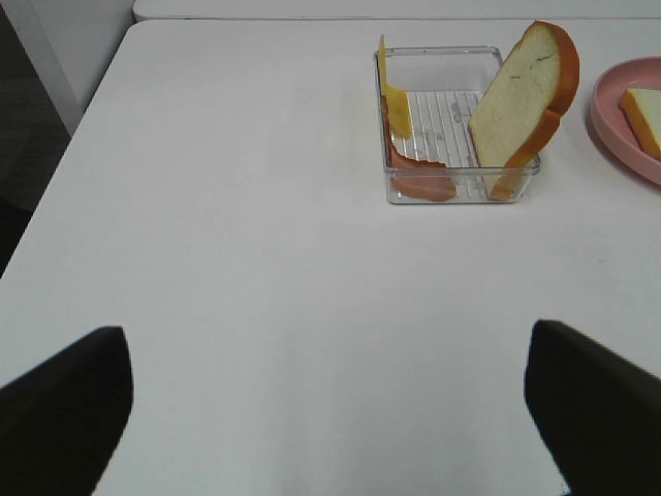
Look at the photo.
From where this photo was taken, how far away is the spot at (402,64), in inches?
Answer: Around 22.1 in.
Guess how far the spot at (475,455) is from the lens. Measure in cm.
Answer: It's about 33.1 cm away.
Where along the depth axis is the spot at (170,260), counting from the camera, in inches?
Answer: Approximately 17.0 in.
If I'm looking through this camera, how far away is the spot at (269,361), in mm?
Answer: Its depth is about 374 mm.
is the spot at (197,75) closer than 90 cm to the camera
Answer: Yes
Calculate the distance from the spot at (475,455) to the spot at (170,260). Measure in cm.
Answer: I get 27.6 cm.
